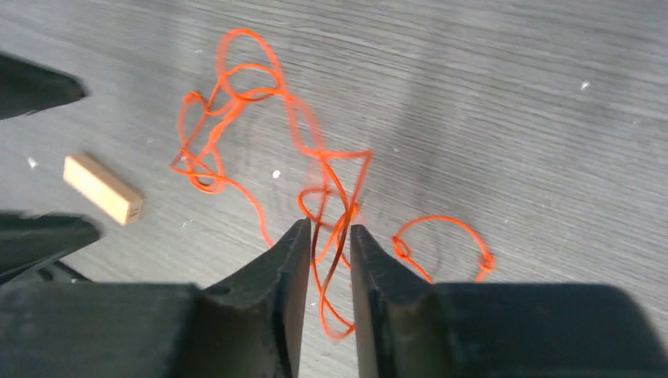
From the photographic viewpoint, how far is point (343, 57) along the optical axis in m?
0.190

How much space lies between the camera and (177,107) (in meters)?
0.244

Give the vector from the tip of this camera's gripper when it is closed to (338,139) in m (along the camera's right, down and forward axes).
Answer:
(0.004, -0.047, 0.055)

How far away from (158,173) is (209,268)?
0.086 metres

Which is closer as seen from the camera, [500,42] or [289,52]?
[500,42]

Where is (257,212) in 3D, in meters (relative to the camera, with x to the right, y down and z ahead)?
(-0.056, 0.016, 0.242)

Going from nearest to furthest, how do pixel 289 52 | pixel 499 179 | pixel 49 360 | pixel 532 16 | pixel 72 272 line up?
pixel 49 360 < pixel 532 16 < pixel 499 179 < pixel 289 52 < pixel 72 272

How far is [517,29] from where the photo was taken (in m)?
0.156

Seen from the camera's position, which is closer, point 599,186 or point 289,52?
point 599,186

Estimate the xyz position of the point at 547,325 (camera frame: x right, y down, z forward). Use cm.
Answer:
(2.0, 1.3, 3.2)

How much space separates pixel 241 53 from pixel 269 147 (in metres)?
0.061

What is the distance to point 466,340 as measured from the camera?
0.034 metres

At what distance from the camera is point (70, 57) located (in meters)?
0.272

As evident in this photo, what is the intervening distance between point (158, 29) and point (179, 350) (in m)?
0.256

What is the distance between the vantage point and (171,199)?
0.271m

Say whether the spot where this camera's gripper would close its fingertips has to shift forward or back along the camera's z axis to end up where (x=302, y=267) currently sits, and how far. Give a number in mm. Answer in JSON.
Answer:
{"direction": "back", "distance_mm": 22}

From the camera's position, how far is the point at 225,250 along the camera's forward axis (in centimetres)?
26.4

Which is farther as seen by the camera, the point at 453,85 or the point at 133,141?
the point at 133,141

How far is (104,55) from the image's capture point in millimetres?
257

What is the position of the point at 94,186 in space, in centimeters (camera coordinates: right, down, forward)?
(-20.1, -0.3, 28.1)

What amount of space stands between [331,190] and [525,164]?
0.109 m

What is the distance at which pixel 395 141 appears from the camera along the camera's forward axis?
192mm

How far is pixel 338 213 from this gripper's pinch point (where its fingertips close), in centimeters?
6.9

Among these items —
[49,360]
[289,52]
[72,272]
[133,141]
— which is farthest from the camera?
[72,272]

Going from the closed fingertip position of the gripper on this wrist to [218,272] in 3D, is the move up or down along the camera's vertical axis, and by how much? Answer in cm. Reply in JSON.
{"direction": "down", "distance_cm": 4.9}

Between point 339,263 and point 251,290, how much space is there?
0.516ft

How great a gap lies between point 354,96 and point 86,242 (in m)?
0.150
